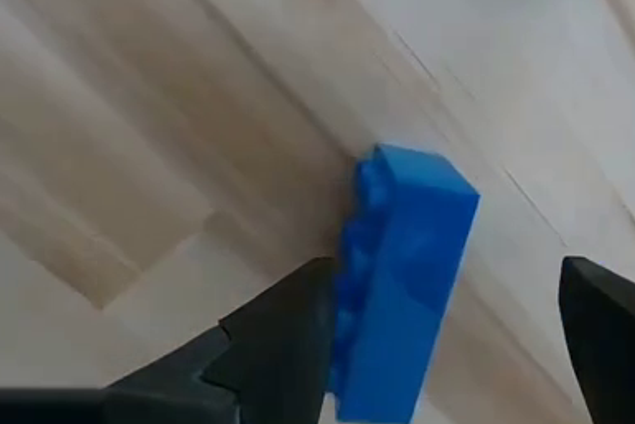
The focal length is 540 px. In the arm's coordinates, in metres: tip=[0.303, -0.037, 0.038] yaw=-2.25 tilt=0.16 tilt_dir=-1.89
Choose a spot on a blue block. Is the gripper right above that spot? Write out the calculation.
Blue block: at (401, 287)
Where the gripper would land: (432, 257)
Error right in the picture ≈ -0.007 m
Error up in the picture ≈ -0.007 m
Picture right, in the arm's axes = (cos(yaw), sin(yaw)) = (cos(-2.25), sin(-2.25)) = (-0.628, -0.778)
Picture up, in the arm's axes = (-sin(yaw), cos(yaw)) = (0.778, -0.628)
Move = error right × picture right + error up × picture up = -0.007 × (-0.628, -0.778) + (-0.007) × (0.778, -0.628) = (-0.001, 0.010) m
Goal = tip + move = (0.303, -0.037) + (-0.001, 0.010) = (0.302, -0.027) m
Distance to move = √((-0.001)² + 0.010²) = 0.010 m
Lined up (within 0.02 m)? 0.010 < 0.02, so yes
